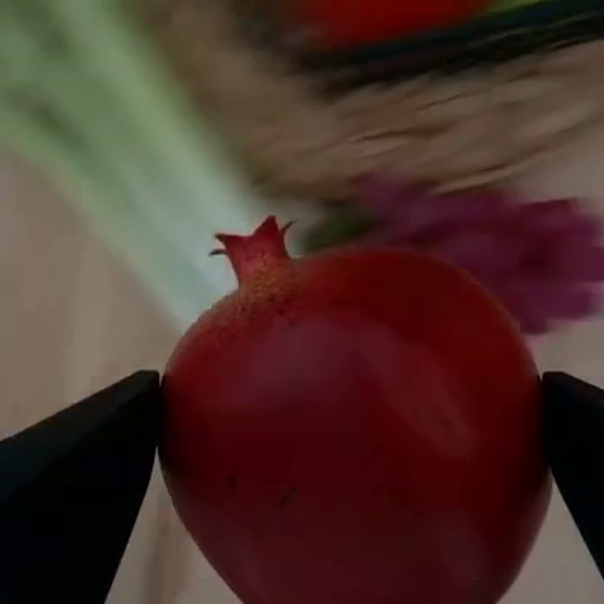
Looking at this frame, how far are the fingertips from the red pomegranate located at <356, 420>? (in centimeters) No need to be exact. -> 3
